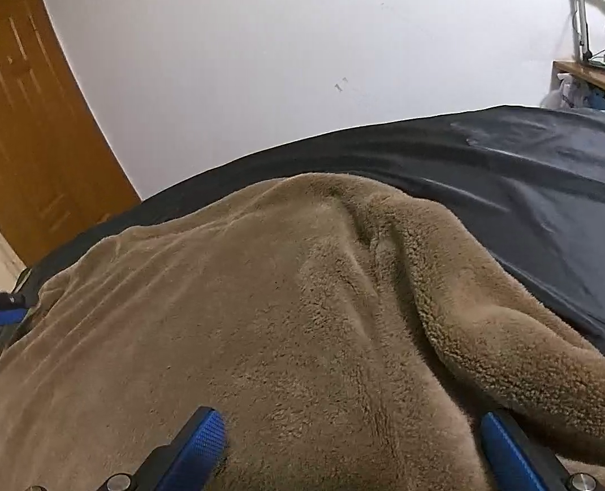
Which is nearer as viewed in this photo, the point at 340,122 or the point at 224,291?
the point at 224,291

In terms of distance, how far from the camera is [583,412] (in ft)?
0.200

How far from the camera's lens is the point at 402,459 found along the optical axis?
8.4cm

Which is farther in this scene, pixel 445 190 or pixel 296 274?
pixel 445 190

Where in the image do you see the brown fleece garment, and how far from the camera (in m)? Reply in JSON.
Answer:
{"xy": [303, 344], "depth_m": 0.138}

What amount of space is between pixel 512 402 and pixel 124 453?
16.4 centimetres

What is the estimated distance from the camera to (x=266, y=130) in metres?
1.470

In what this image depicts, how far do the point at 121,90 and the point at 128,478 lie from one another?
5.970 feet

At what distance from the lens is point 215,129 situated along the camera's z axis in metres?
1.495

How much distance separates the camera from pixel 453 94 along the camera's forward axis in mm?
1235

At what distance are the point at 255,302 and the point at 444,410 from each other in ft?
0.356

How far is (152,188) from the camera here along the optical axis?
1719mm

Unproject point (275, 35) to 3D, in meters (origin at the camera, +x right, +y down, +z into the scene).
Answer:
(-0.137, -0.862, 1.225)

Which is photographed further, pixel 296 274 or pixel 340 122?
pixel 340 122

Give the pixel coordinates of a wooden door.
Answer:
(20, 124)

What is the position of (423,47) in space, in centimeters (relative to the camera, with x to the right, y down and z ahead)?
(43.0, -80.7, 115.1)

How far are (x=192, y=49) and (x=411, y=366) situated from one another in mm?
1586

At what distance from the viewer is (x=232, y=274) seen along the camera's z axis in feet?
0.652

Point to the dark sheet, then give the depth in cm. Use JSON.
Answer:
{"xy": [603, 198], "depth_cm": 16.9}

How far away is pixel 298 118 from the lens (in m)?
1.420
